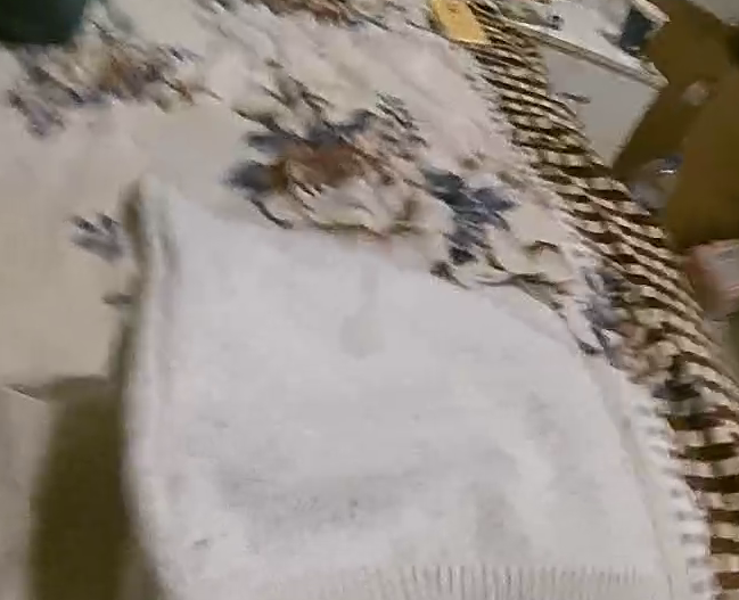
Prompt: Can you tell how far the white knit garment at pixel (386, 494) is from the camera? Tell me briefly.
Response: Its depth is about 25.3 centimetres.

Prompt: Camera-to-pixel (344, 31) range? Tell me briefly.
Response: The depth is 89.8 centimetres.

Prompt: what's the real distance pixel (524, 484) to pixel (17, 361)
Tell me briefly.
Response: Looks like 28.9 centimetres.

